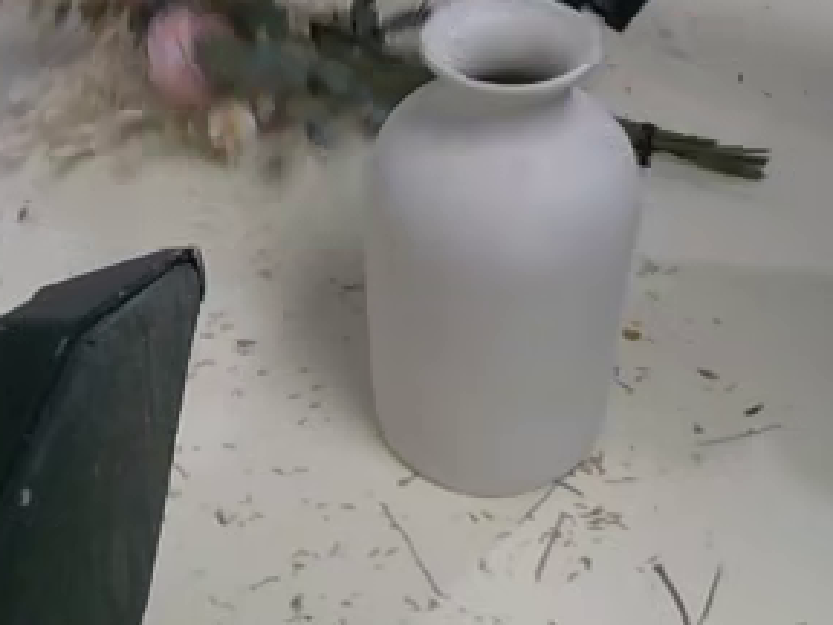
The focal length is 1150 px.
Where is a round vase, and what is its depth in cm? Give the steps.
Location: (498, 244)
Endpoints: (364, 238), (633, 253)
Apparent size = √((633 − 364)² + (253 − 238)²) = 269 px
Real size ≈ 7.0 cm
Distance from the camera = focal length × real size / apparent size = 1150 × 7.0 / 269 = 29.9 cm
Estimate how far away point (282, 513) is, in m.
0.33
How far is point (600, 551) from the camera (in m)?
0.32
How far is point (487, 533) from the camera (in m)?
0.33
